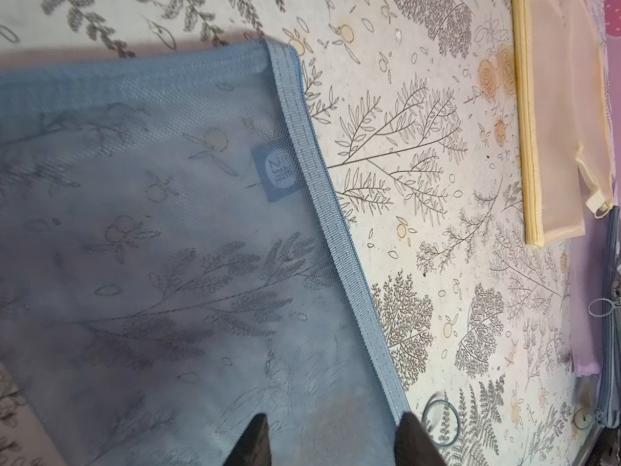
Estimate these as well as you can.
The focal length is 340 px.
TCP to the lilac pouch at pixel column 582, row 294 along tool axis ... 247 mm
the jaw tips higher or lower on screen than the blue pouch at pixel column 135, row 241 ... Lower
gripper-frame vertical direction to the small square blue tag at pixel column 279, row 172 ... Up
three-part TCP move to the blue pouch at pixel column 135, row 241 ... Left by 64 mm, up by 37 mm and forward by 32 mm
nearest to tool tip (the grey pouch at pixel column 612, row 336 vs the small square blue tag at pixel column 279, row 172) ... The small square blue tag
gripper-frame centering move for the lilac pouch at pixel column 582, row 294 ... Right by 269 mm and down by 143 mm
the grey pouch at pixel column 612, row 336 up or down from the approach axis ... Down
